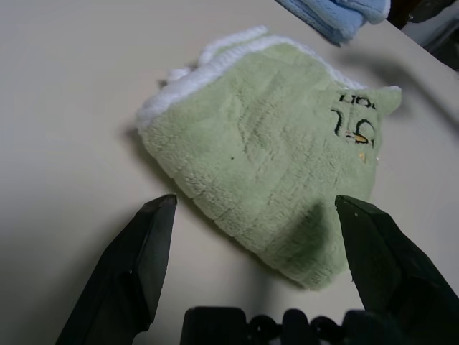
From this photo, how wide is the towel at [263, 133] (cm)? about 12.5 centimetres
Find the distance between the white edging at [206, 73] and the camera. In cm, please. about 15.6 centimetres
